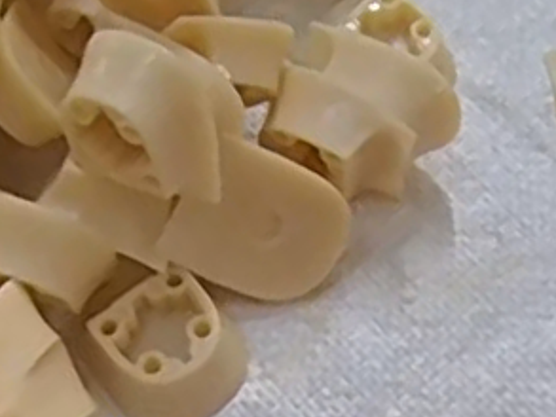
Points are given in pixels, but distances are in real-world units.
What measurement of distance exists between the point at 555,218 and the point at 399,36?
73mm

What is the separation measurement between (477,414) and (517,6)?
138 millimetres

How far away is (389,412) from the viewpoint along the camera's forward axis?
291 millimetres

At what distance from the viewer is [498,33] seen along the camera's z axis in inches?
13.73

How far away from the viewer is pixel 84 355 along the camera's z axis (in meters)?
0.294

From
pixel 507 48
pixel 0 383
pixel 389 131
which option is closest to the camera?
pixel 0 383

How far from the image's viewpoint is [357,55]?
11.50 inches

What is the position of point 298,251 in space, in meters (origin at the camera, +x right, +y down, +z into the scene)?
(0.006, 0.012, 0.297)

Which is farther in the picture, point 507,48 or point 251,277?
point 507,48

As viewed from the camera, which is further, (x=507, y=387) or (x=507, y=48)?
(x=507, y=48)

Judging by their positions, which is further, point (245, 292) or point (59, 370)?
point (245, 292)

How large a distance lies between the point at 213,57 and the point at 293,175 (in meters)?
0.038

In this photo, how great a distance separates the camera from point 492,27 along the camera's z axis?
13.76 inches

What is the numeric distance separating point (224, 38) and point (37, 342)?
90 millimetres

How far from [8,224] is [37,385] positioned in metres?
0.041

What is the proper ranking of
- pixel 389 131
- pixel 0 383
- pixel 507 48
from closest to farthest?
1. pixel 0 383
2. pixel 389 131
3. pixel 507 48

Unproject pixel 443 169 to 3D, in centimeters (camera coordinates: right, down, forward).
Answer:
(4.9, -1.2, 32.4)

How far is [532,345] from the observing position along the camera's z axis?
0.300 m

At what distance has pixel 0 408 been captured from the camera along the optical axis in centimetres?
24.8

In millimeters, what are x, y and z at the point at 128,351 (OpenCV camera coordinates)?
(-40, 38, 288)

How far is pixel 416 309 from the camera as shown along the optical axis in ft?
0.997

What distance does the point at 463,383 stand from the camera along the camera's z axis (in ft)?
0.967

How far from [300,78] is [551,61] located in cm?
9.1
